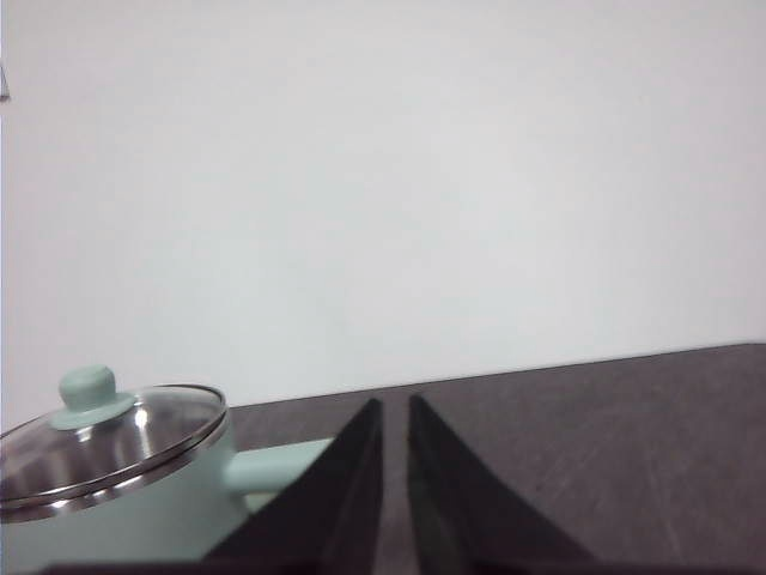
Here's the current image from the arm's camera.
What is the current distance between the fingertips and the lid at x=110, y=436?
26.3 centimetres away.

